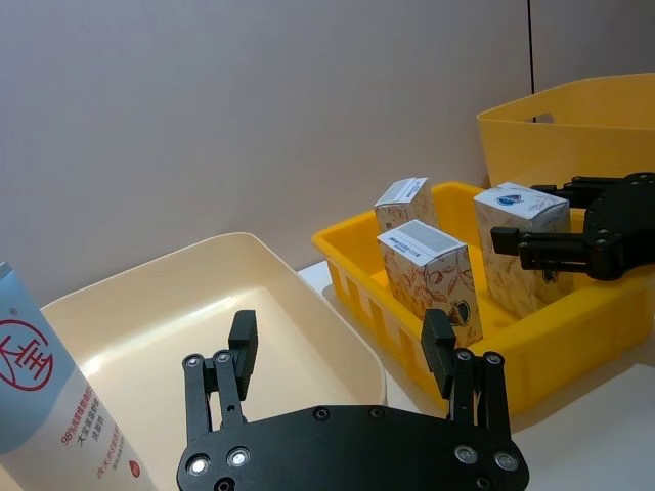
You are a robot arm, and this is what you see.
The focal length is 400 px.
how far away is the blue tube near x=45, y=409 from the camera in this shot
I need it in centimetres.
I'd estimate 19.0 centimetres.

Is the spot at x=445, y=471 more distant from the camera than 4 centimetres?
Yes

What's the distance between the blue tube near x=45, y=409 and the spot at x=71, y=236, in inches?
That's roughly 10.8 inches.

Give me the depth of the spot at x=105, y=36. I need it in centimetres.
Maybe 36.8 centimetres.

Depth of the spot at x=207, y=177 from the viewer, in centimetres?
Maybe 44.2 centimetres.

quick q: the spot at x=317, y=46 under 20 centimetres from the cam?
No

